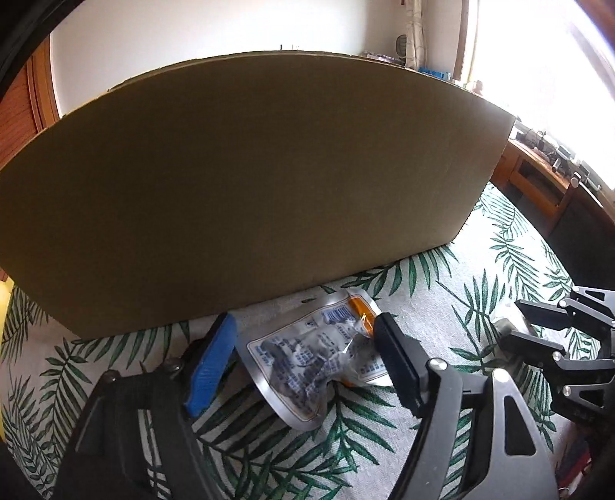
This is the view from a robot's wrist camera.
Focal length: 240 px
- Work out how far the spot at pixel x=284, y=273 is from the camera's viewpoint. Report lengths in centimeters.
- Roughly 12.1 cm from the viewpoint.
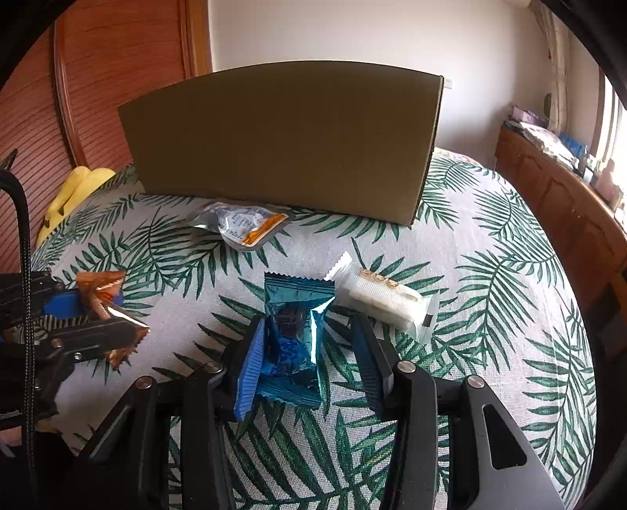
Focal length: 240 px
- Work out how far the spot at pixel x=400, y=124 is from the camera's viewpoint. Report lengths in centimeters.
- Roughly 13.0 cm from the viewpoint.
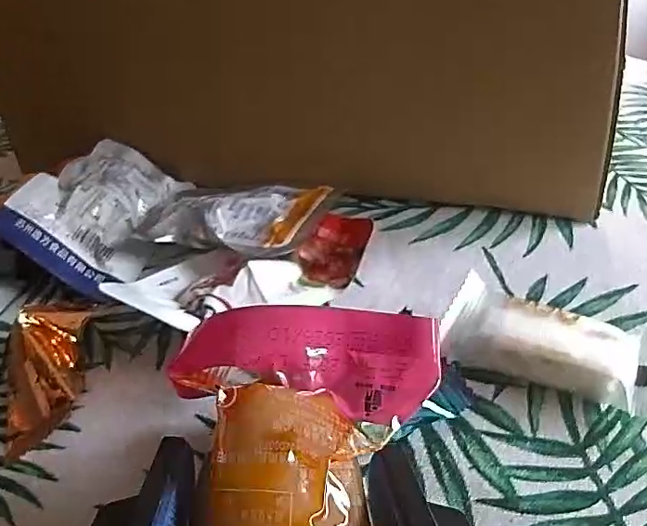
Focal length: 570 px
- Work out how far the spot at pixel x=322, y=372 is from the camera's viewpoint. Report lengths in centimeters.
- Roughly 12.0 cm from the viewpoint.
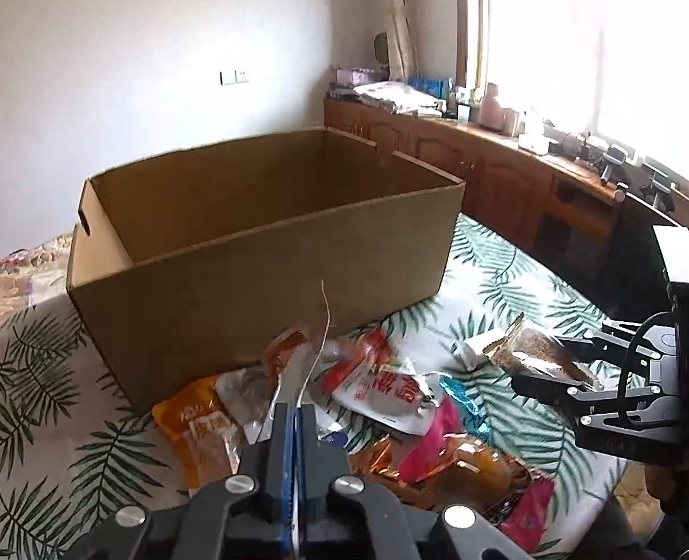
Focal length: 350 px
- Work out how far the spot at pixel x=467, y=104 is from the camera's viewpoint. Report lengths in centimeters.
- Roughly 163.0 cm from the viewpoint.
